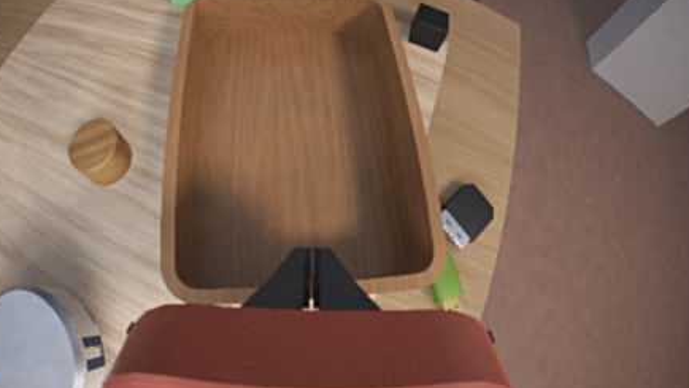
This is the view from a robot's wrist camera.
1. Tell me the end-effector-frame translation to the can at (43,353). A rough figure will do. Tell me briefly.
About 15 centimeters left, 5 centimeters down and 4 centimeters back.
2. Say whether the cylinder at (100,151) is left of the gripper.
yes
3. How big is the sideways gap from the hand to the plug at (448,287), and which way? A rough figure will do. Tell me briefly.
Best guess: 8 centimeters right.
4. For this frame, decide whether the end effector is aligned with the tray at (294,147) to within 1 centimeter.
no
